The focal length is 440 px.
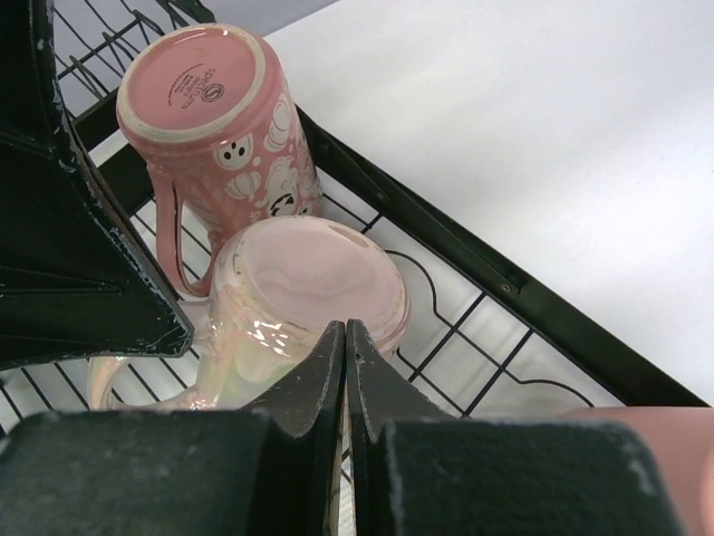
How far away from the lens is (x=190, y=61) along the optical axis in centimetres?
22.1

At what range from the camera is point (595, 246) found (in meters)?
0.31

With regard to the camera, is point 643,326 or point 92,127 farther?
point 643,326

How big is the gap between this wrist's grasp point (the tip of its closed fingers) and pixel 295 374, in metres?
0.05

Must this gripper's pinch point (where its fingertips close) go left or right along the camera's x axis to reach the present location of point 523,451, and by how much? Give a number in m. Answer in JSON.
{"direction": "right", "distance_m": 0.016}

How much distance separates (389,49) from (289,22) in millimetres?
114

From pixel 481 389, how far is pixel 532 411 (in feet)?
0.10

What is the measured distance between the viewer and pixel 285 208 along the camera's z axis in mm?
264

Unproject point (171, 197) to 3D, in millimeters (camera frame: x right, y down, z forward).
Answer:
(-94, -38, 221)

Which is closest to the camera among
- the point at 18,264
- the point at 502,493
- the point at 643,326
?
the point at 502,493

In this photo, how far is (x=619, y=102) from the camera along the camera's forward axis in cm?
35.2

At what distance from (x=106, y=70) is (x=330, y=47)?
0.21 metres

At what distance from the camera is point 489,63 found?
38.3 centimetres

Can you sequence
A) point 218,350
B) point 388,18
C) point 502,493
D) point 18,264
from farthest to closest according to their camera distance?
1. point 388,18
2. point 218,350
3. point 18,264
4. point 502,493

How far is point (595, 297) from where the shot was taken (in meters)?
0.29

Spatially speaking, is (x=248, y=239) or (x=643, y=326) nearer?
(x=248, y=239)

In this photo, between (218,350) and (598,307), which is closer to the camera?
(218,350)

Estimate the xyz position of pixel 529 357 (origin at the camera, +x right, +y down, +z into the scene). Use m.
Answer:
(0.104, 0.052, 0.262)

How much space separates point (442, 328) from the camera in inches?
10.80

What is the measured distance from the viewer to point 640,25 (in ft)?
1.25

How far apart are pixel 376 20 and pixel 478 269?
0.956 ft

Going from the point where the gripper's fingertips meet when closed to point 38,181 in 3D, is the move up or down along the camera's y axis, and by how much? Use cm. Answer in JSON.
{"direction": "up", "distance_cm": 4.1}

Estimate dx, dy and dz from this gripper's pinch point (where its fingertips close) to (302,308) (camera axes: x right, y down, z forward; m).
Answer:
(-0.017, -0.006, 0.023)

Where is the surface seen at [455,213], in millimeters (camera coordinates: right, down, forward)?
(74, -43, 328)

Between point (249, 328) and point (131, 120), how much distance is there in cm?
12.1

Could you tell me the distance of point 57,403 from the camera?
0.922 feet

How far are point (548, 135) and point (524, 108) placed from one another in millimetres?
32
